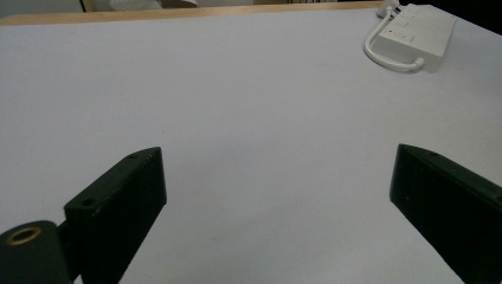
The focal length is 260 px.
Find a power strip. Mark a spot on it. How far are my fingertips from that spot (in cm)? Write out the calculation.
Where the fingertips would meet: at (273, 159), depth ≈ 11.4 cm
Power strip: at (413, 38), depth ≈ 35.7 cm
Forward = object depth − fingertip depth = 35.7 − 11.4 = 24.3 cm
Right of the fingertips ≈ 21.8 cm
Down from the fingertips ≈ -15.3 cm
Distance = √(forward² + right² + down²) = √(24.3² + 21.8² + (-15.3)²) = 36.1 cm
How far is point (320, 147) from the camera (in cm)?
22.1
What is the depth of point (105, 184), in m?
0.068
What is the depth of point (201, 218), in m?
0.165
